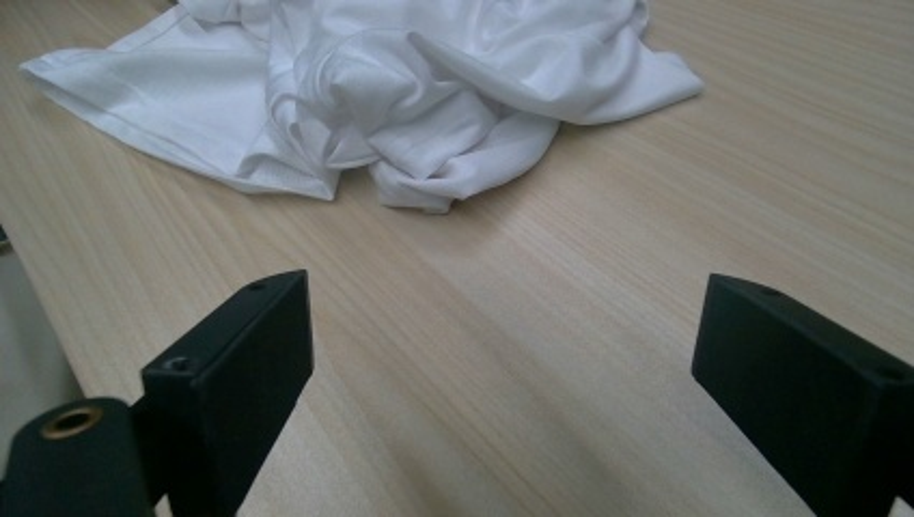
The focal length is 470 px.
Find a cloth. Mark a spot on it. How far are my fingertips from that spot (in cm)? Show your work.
Where the fingertips would meet: pixel (492, 294), depth ~ 11.2 cm
Cloth: pixel (274, 91), depth ~ 18.9 cm
Forward = object depth - fingertip depth = 18.9 - 11.2 = 7.7 cm
Right of the fingertips ~ -8.2 cm
Down from the fingertips ~ -7.7 cm
Total distance = sqrt(forward**2 + right**2 + down**2) = sqrt(7.7**2 + (-8.2)**2 + (-7.7)**2) = 13.6 cm
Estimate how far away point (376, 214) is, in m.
0.176
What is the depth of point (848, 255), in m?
0.154
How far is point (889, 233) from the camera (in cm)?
15.7
